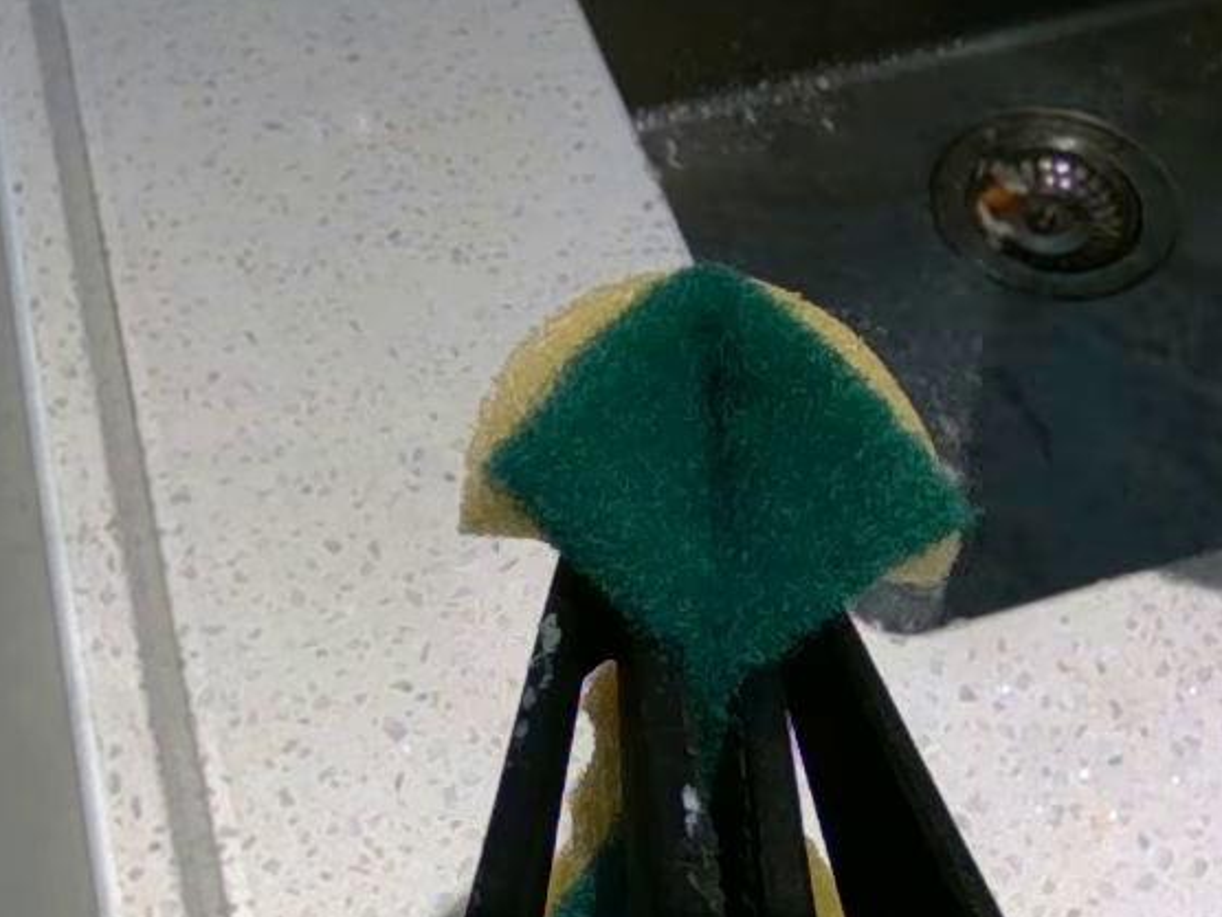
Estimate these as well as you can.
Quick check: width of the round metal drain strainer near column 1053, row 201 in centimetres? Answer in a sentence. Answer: In reality, the round metal drain strainer near column 1053, row 201 is 11.9 cm wide.
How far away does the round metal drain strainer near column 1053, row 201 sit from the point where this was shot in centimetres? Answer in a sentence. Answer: The camera is separated from the round metal drain strainer near column 1053, row 201 by 69.8 cm.
